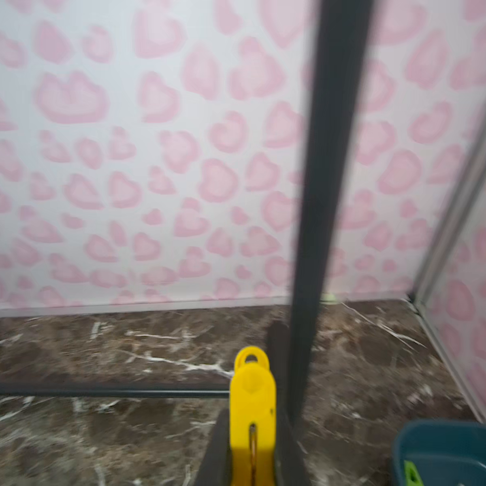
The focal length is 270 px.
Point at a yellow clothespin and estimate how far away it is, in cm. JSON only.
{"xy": [251, 392], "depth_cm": 7.5}
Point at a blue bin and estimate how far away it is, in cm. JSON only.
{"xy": [459, 427], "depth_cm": 32.4}
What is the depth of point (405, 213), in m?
0.490
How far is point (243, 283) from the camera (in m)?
0.579
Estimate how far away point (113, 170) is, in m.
0.439
